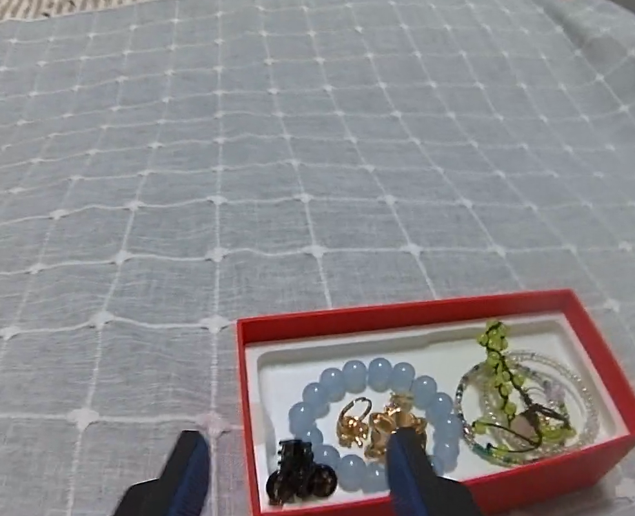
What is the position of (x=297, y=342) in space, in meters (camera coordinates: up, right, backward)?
(-0.039, -0.009, -0.219)

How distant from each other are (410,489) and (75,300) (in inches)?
11.01

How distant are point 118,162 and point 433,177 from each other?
32.5 centimetres

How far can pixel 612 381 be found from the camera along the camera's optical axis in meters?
0.20

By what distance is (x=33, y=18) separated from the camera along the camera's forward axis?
27.40 inches

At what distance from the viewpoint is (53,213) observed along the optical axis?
382mm

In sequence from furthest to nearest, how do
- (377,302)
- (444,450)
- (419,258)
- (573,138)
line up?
(573,138)
(419,258)
(377,302)
(444,450)

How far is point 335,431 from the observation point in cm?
18.8

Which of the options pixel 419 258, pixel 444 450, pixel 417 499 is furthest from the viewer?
pixel 419 258

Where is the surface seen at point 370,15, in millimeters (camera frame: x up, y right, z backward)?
(406, 90, -709)

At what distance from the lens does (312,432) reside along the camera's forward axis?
185 mm

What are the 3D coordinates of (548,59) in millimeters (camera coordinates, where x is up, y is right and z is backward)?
(332, 374, -655)

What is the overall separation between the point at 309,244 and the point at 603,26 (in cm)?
67.0

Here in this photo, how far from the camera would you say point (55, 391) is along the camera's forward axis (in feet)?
0.77

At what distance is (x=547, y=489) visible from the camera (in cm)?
18.1

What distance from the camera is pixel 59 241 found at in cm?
34.9

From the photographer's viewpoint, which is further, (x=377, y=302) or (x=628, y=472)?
(x=377, y=302)

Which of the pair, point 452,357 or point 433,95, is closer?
point 452,357

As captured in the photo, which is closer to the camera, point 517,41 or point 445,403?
point 445,403

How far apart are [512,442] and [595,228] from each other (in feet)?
1.00

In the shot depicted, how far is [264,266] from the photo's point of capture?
0.33 meters

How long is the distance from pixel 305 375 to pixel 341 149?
13.03 inches

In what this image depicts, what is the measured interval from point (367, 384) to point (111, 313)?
178mm
